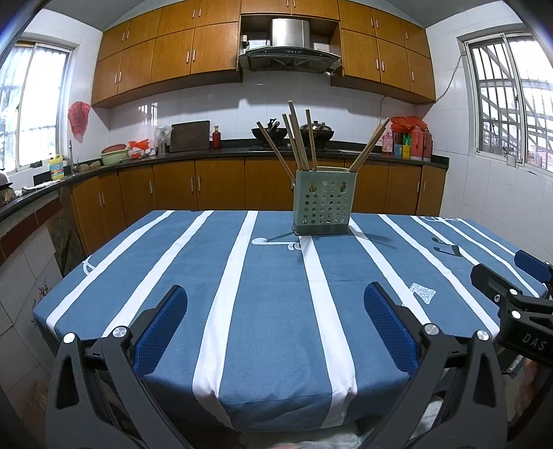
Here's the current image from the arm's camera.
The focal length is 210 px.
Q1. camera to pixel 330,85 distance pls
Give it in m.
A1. 1.777

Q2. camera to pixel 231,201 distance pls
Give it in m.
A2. 1.588

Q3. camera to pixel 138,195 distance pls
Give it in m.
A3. 1.511

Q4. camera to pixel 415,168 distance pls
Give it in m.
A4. 1.549

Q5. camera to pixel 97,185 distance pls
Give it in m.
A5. 1.178

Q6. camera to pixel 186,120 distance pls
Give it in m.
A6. 1.829

